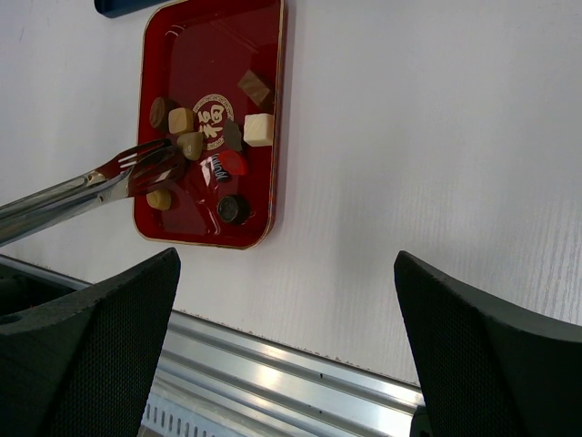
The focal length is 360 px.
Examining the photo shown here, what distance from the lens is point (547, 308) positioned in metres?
0.224

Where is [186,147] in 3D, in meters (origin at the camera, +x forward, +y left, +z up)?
(0.349, 0.104, 0.069)

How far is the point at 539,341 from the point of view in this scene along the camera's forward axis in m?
0.064

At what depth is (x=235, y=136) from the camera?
0.321 metres

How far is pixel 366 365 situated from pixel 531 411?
222 mm

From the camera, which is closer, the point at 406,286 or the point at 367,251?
the point at 406,286

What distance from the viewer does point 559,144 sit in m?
0.224

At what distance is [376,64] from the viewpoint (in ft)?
0.917

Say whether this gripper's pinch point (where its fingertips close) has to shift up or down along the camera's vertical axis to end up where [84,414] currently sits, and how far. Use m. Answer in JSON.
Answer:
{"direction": "down", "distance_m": 0.028}

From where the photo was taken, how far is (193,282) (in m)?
0.355

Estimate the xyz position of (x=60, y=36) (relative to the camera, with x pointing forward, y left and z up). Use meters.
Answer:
(0.472, 0.311, 0.243)

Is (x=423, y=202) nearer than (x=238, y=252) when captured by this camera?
Yes

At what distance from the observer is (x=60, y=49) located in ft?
1.545

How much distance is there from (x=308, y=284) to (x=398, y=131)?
14.2cm

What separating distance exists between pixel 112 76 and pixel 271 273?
313 millimetres

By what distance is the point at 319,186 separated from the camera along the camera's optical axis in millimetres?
298

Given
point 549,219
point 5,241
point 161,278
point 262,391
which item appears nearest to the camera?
point 161,278

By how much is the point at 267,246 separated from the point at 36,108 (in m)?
0.418

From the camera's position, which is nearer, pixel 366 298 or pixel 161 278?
pixel 161 278

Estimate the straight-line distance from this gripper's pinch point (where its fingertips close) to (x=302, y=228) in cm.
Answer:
15.5

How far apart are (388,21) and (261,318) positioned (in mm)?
267

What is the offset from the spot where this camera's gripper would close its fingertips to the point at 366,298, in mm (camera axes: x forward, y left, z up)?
(128, -60, -44)

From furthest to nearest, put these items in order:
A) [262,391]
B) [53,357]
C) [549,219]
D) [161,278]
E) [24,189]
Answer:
1. [24,189]
2. [262,391]
3. [549,219]
4. [161,278]
5. [53,357]

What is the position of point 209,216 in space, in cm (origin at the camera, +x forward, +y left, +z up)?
(34.7, 8.0, 0.2)

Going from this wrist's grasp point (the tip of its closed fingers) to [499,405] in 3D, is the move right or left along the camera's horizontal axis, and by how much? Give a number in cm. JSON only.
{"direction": "right", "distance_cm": 4.8}

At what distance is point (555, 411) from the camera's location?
0.207 feet

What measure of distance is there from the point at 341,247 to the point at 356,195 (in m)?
0.043
